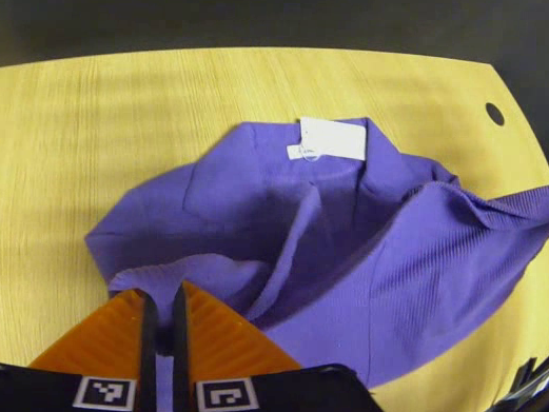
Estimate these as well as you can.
> Note to self: check how much farther the spot at (164, 34) is from the camera than the spot at (114, 368).
(A) 15.3 centimetres
(B) 26.3 centimetres
(C) 45.2 centimetres
(B)
> Is the spot at (439, 81) in front of the spot at (59, 260), as seen from the camera?
(A) Yes
(B) No
(B)
> What distance is the spot at (218, 179) from the camera at?
(A) 33.6 centimetres
(B) 48.7 centimetres
(A)
> Tell me the distance from the viewpoint to the spot at (447, 138).
(A) 15.3 centimetres
(B) 48.1 centimetres
(C) 27.1 centimetres
(D) 85.2 centimetres
(B)
> depth of the spot at (77, 71)
(A) 35.5 centimetres
(B) 63.9 centimetres
(A)
> How much distance lies between the spot at (439, 81) and the spot at (164, 34), point to point?
(A) 17.3 centimetres
(B) 48.0 centimetres
(C) 34.1 centimetres
(D) 24.3 centimetres
(B)
